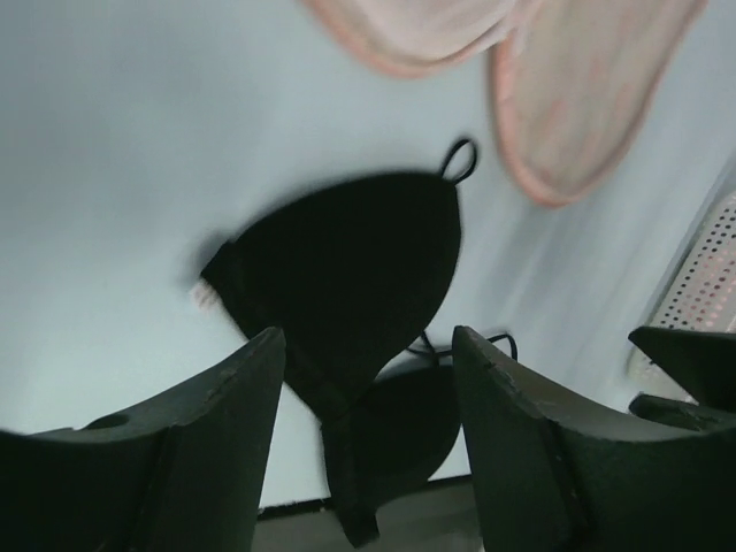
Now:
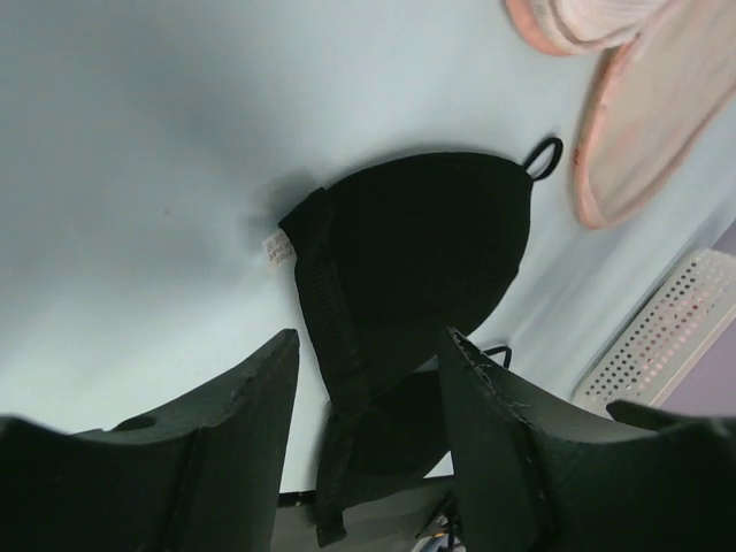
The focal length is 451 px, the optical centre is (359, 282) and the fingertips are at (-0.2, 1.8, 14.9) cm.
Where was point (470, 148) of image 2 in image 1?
[375, 172]
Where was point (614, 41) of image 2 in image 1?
[481, 46]
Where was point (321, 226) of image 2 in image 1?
[234, 270]
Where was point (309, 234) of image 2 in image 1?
[226, 279]
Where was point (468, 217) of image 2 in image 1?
[389, 231]
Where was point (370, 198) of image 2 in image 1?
[278, 238]
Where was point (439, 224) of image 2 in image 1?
[359, 243]
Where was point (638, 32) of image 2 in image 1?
[513, 28]
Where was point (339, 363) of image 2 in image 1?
[302, 379]
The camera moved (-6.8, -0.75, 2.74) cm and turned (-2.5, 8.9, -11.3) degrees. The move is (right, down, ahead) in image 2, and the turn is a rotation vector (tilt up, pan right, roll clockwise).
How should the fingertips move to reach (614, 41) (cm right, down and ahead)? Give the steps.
In image 1: (481, 46)
Lens distortion: small
With the camera's turn undone = (481, 46) rotated by (2.5, -8.9, 11.3) degrees = (455, 51)
Disparity in x = 455 − 614 = -159 px
Pixels from centre = 455 − 359 = 96 px
Depth = (focal length × move right − pixels from centre × move ahead) ÷ disparity = (451 × (-6.8) − 96 × 2.74) ÷ (-159) = (-3066.8 − 263.04) ÷ (-159) = -3329.84 ÷ (-159) = 20.9 cm
Right of the camera ≈ 12.3 cm
Down from the camera ≈ -11.5 cm
Offset = (right, down, depth) − fingertips = (12.3, -11.5, 20.9) − (-0.2, 1.8, 14.9) = (12.5, -13.3, 6.0) cm
Is that point where the fingertips would close? no
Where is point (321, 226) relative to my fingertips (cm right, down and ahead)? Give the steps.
In image 1: (234, 270)
Lens distortion: small
With the camera's turn undone = (234, 270) rotated by (2.5, -8.9, 11.3) degrees = (162, 216)
Disparity in x = 162 − 321 = -159 px
Pixels from centre = 162 − 359 = -197 px
Depth = (focal length × move right − pixels from centre × move ahead) ÷ disparity = (451 × (-6.8) − (-197) × 2.74) ÷ (-159) = (-3066.8 − (-539.78)) ÷ (-159) = -2527.02 ÷ (-159) = 15.9 cm
Right of the camera = (x − centre x) × depth ÷ focal length = (321 − 359) × 15.9 ÷ 451 = -1.3 cm
Down from the camera = (y − centre y) × depth ÷ focal length = (226 − 282) × 15.9 ÷ 451 = -2.0 cm
Offset = (right, down, depth) − fingertips = (-1.3, -2.0, 15.9) − (-0.2, 1.8, 14.9) = (-1.1, -3.8, 1.0) cm
Is that point where the fingertips would close? no
